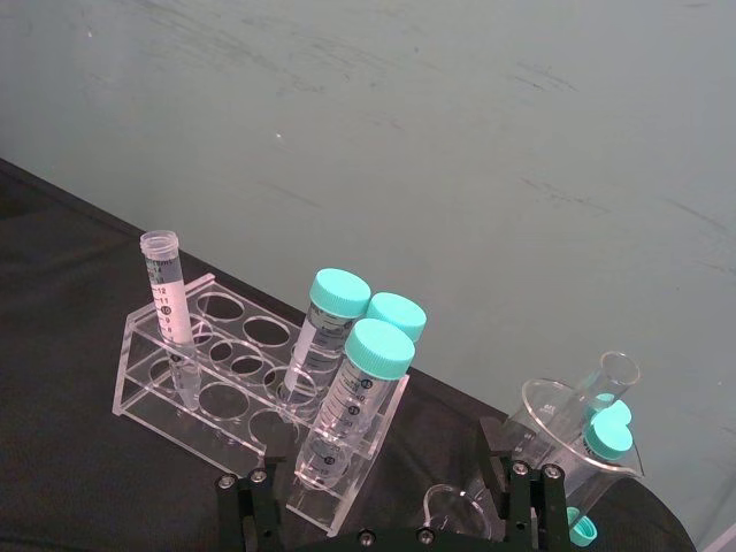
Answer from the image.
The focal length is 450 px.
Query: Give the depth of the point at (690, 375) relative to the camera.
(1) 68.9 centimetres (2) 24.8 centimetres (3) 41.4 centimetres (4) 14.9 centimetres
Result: 1
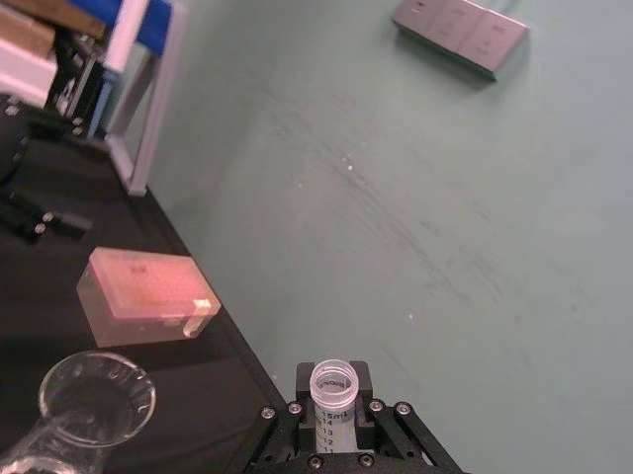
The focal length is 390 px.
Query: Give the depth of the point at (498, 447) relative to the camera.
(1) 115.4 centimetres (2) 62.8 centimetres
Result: 2
